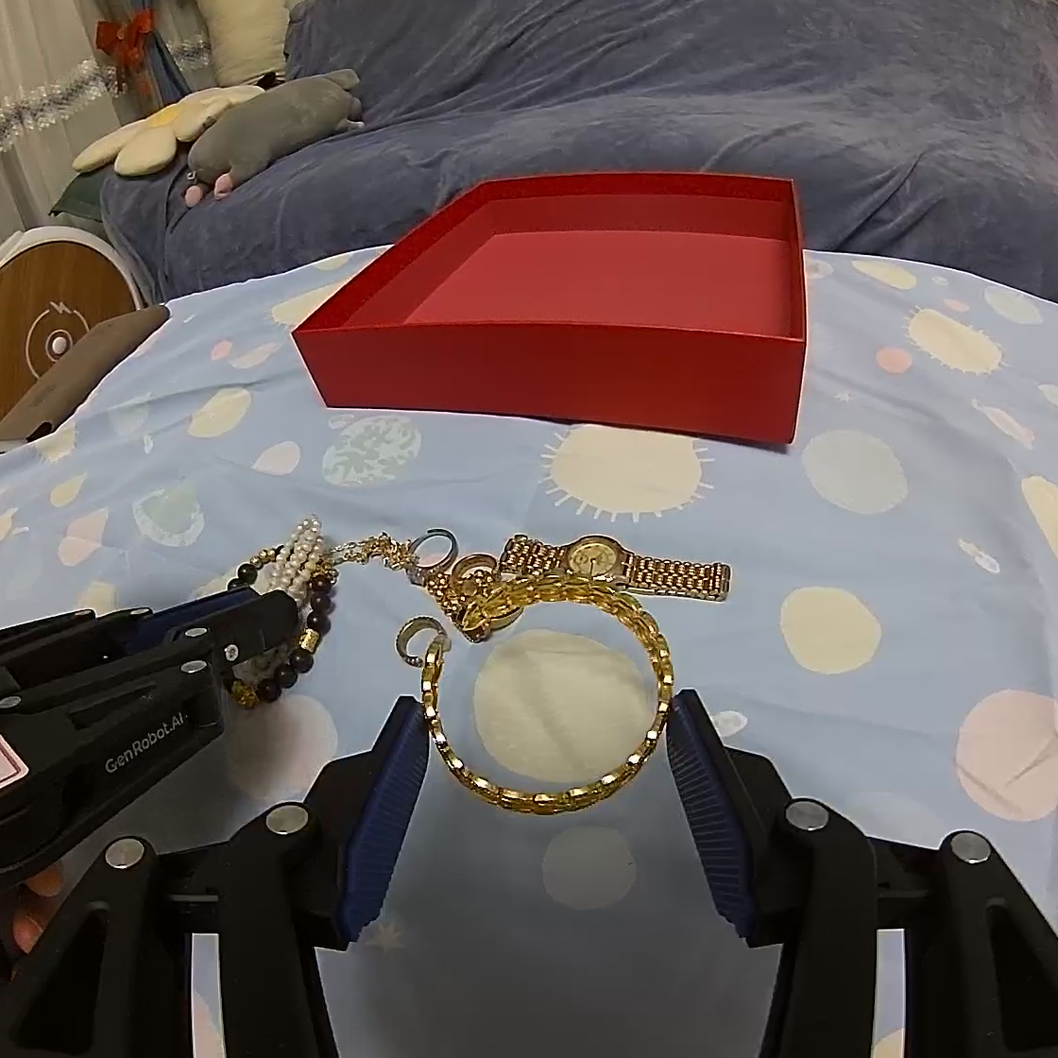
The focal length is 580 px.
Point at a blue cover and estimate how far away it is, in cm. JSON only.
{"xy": [901, 134], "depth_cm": 60.5}
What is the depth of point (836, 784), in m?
0.139
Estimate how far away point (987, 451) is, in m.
0.203
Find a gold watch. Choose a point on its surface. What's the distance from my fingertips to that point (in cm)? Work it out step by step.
Where the fingertips would meet: at (547, 714), depth ≈ 12.9 cm
Gold watch: at (597, 556), depth ≈ 20.0 cm
Ahead = object depth − fingertip depth = 20.0 − 12.9 = 7.1 cm
Right of the fingertips ≈ 1.8 cm
Down from the fingertips ≈ -3.5 cm
Total distance = √(ahead² + right² + down²) = √(7.1² + 1.8² + (-3.5)²) = 8.1 cm
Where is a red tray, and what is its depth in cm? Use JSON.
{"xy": [623, 300], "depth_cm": 31.6}
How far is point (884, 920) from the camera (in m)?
0.059
